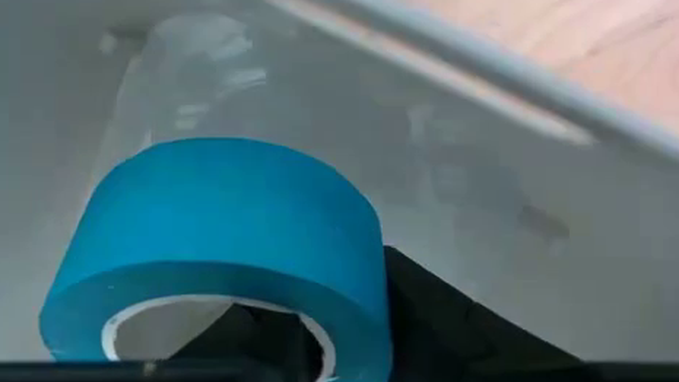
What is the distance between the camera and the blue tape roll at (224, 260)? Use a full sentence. The blue tape roll at (224, 260) lies at roughly 0.065 m from the camera.
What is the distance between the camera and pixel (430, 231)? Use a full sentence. Pixel (430, 231) lies at roughly 0.142 m from the camera.
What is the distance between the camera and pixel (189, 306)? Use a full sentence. Pixel (189, 306) lies at roughly 0.074 m from the camera.
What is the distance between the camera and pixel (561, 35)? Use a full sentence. Pixel (561, 35) lies at roughly 0.128 m from the camera.
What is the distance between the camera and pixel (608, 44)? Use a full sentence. Pixel (608, 44) lies at roughly 0.129 m from the camera.
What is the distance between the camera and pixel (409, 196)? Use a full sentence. Pixel (409, 196) lies at roughly 0.139 m from the camera.
